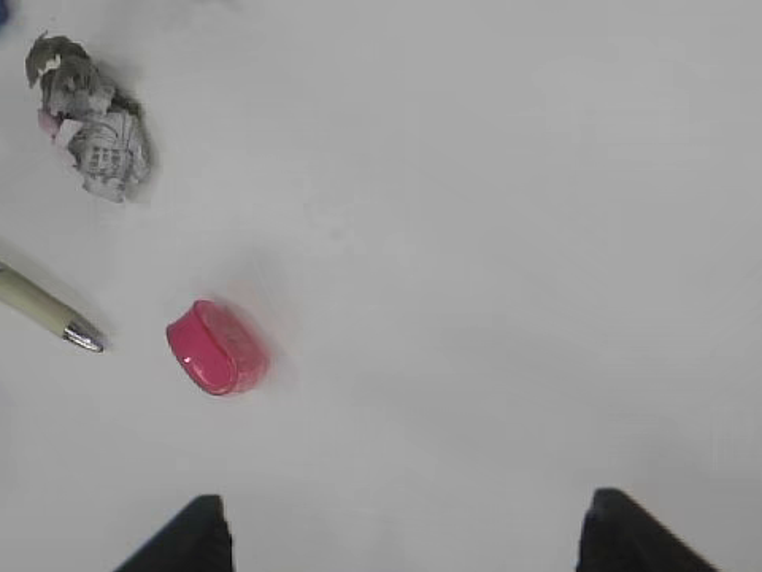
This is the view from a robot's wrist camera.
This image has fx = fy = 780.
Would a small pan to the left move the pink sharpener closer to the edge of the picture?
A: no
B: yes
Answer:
A
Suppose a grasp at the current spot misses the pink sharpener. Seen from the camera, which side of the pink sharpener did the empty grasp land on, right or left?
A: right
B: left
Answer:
A
